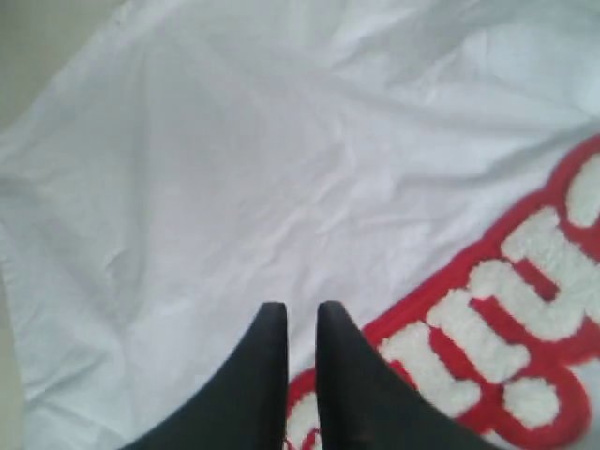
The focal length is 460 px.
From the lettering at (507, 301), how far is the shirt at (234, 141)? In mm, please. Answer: 193 mm
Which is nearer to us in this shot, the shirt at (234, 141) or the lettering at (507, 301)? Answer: The lettering
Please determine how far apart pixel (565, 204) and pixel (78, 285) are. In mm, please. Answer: 295 mm
